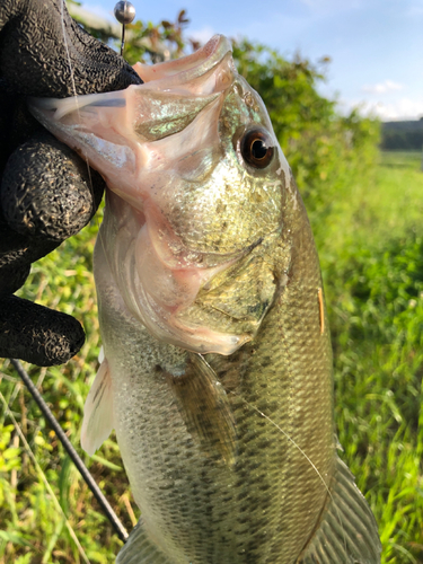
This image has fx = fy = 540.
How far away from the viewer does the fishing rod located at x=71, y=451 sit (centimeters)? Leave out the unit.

37.8

